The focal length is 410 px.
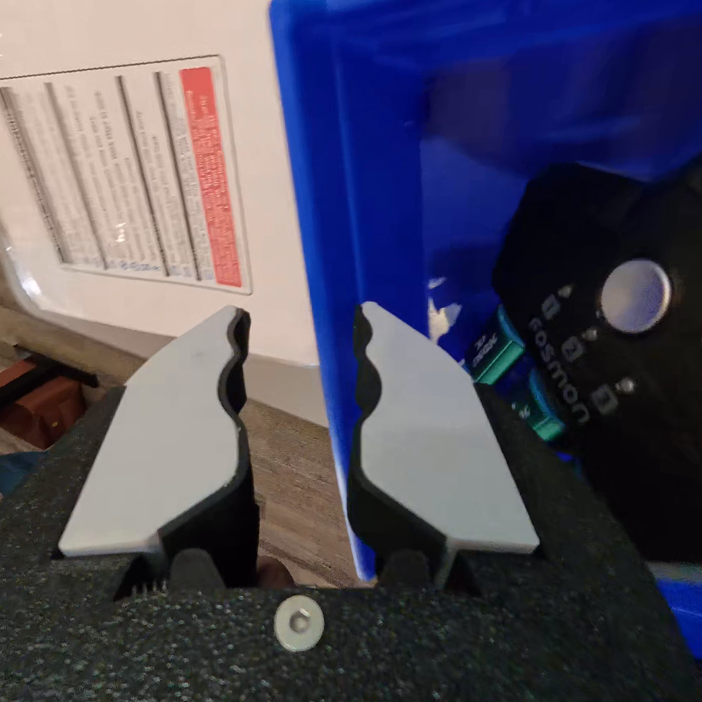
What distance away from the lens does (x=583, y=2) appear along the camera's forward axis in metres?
0.12

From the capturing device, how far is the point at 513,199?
0.18 m

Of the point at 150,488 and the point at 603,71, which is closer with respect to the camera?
the point at 150,488

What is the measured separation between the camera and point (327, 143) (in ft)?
0.40

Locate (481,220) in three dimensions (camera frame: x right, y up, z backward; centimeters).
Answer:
(5.6, 5.8, -19.3)

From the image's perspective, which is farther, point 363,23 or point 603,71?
point 603,71

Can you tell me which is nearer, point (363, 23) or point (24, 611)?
point (24, 611)

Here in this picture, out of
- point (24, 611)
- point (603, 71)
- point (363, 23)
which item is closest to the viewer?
point (24, 611)

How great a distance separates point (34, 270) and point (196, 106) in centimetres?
22.3

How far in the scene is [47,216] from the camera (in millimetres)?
280

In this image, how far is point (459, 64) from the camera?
0.17m

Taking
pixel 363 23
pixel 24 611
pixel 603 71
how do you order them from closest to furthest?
1. pixel 24 611
2. pixel 363 23
3. pixel 603 71

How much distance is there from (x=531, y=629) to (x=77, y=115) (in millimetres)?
313

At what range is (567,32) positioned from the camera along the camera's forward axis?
146 mm

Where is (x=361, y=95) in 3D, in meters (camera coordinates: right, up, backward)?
(0.002, 0.083, -0.134)

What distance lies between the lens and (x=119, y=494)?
0.214 ft

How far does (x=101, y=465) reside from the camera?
69 mm

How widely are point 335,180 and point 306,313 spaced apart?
129 millimetres

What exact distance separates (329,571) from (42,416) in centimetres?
157.9

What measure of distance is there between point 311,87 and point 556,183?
0.09 m

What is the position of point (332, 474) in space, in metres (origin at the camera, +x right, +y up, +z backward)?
(-0.097, -0.494, -1.668)

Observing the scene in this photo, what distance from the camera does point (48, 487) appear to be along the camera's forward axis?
0.07 m

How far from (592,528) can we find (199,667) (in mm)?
59
